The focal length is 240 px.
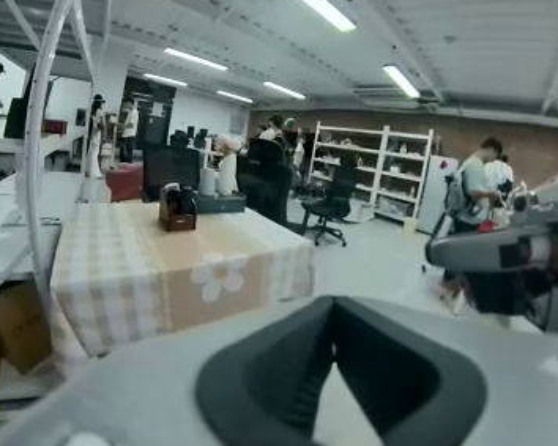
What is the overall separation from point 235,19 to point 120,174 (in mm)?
2516

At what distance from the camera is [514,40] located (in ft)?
4.396

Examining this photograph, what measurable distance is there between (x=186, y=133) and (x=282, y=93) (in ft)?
8.278

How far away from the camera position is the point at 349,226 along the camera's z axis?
12.690ft

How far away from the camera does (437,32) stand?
1840mm

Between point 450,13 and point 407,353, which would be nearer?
point 407,353

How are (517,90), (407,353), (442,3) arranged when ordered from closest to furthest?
1. (407,353)
2. (442,3)
3. (517,90)

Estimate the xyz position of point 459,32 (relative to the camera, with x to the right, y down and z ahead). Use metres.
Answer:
(2.018, -2.163, 1.673)

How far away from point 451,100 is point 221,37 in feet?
14.877

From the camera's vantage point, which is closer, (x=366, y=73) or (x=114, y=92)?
(x=366, y=73)

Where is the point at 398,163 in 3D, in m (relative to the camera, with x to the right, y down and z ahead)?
(2.411, -1.185, 4.320)

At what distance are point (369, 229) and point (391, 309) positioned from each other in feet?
13.337

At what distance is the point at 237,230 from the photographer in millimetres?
948

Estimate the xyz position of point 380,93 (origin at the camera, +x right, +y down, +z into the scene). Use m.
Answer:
(2.072, -2.683, 4.159)

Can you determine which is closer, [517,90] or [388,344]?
[388,344]

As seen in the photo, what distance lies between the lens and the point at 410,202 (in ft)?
13.552

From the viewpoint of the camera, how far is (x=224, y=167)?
1.145 m

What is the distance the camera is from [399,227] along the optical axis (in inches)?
165.15

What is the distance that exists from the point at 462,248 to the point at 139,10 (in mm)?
4677

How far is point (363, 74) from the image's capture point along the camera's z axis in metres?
3.792

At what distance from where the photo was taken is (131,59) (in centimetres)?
442.6

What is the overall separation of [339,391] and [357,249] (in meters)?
2.209

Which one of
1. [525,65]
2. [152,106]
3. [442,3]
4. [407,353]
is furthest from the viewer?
[152,106]
